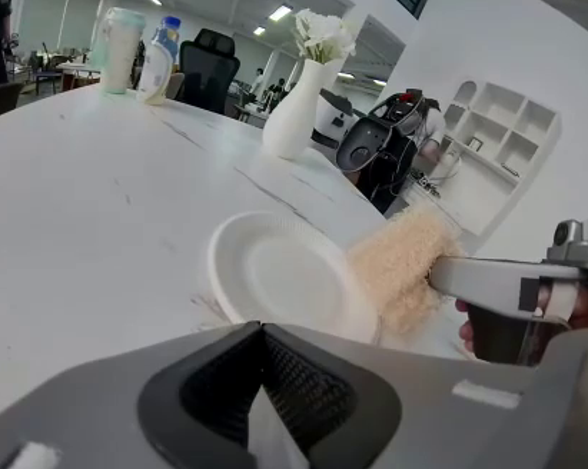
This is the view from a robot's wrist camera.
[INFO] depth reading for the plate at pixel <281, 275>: 0.178 m.
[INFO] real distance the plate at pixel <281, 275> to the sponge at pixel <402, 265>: 0.094 m.
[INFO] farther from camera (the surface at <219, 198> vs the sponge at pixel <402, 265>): The surface at <219, 198>.
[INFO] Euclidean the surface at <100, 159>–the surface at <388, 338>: 0.329 m.
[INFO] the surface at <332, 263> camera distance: 0.218 m.
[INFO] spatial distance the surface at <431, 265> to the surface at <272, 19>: 5.464 m.
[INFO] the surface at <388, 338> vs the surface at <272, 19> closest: The surface at <388, 338>.
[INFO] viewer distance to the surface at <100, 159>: 0.162 m.
